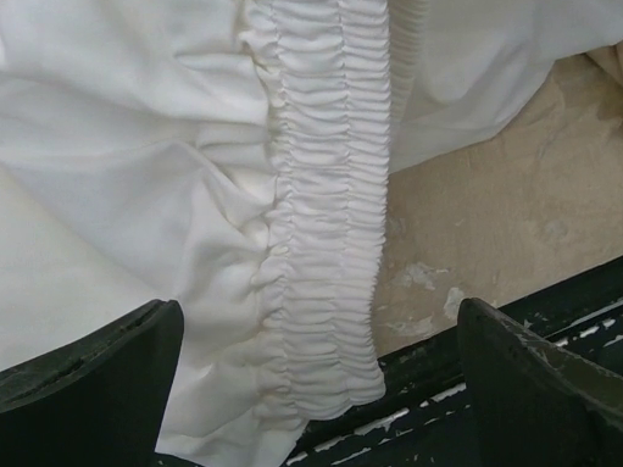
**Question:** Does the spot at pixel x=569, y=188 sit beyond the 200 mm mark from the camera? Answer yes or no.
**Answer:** yes

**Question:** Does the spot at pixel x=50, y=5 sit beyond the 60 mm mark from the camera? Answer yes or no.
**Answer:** yes

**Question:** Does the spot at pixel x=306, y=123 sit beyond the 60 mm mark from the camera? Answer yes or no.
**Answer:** yes

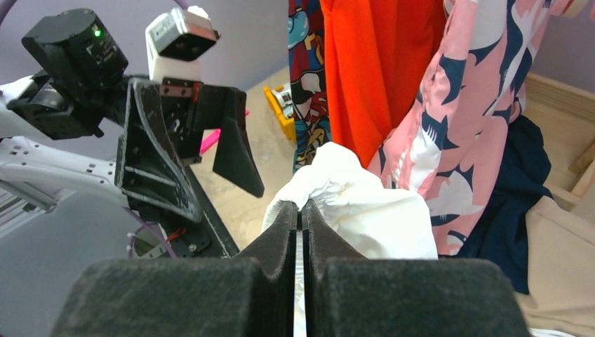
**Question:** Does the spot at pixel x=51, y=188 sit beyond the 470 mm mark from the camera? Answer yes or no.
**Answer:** yes

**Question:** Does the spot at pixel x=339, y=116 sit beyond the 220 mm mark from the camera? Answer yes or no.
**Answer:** yes

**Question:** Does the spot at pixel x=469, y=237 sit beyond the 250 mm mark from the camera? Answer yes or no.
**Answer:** yes

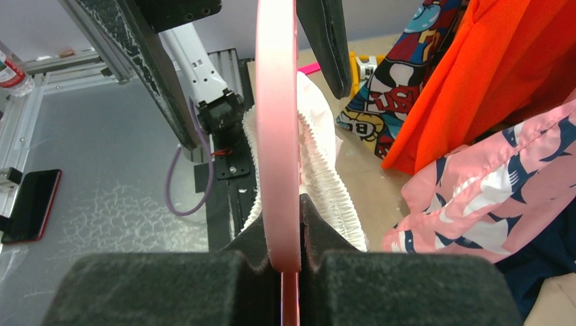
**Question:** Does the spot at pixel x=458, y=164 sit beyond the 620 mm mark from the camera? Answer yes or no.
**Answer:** no

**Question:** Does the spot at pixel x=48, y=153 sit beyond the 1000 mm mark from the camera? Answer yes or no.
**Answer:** no

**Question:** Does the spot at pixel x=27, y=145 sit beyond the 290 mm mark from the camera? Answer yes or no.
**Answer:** yes

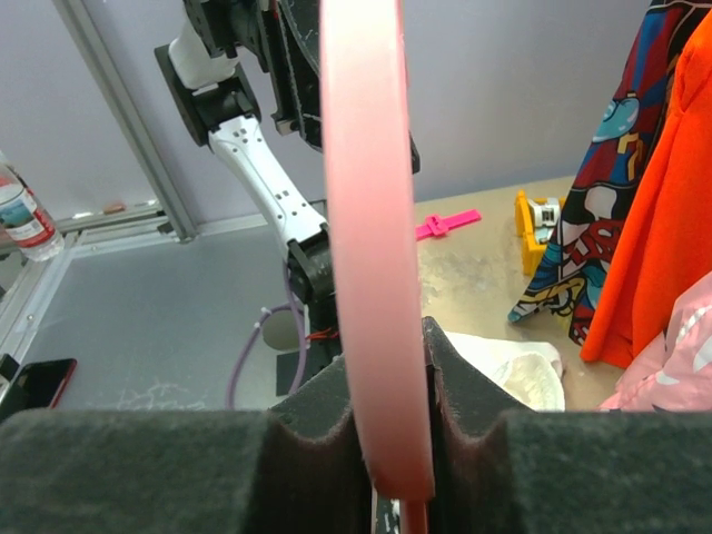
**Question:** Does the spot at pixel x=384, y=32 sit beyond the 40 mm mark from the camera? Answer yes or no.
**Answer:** yes

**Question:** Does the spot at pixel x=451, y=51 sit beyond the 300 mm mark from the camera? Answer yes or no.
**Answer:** yes

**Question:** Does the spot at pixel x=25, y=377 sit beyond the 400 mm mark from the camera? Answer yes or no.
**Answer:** yes

